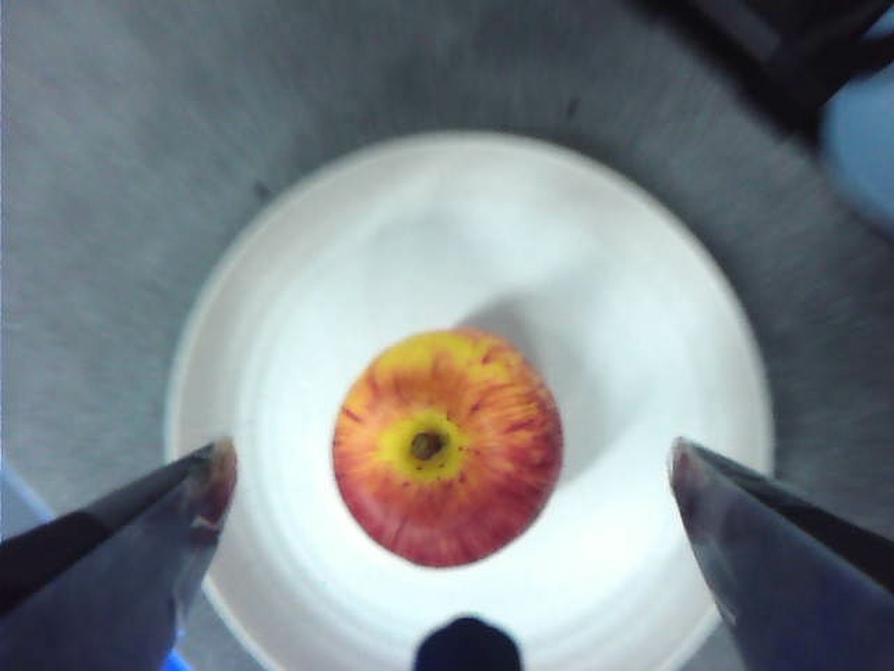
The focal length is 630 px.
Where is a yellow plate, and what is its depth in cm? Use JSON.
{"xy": [309, 280], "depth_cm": 24.0}
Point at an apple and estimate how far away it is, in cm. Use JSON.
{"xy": [447, 446], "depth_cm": 16.8}
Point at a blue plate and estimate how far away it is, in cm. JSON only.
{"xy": [858, 139], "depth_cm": 20.6}
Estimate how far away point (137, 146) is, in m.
0.248
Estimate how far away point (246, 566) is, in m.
0.235
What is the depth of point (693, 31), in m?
0.223
